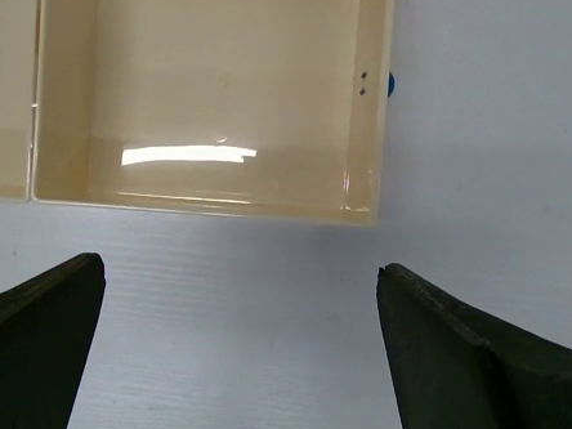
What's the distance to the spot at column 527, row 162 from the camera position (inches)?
12.3 in
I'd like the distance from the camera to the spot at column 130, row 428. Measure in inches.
12.6 in
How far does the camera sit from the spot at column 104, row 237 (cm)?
31.1 cm
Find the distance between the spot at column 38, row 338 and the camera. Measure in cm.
10.5 cm
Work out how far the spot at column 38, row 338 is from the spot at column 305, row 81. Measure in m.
0.235 m
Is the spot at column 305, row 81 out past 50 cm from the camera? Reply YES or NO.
NO
